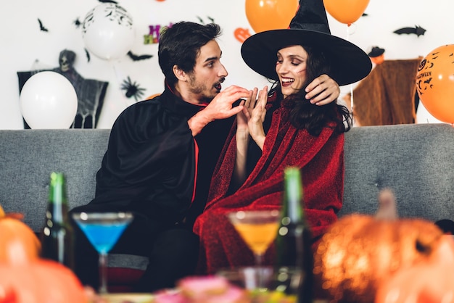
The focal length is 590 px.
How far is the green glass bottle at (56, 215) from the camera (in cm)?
129.7
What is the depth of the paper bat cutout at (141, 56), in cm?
475.4
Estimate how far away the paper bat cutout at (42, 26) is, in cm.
480.9
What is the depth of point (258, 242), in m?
1.321
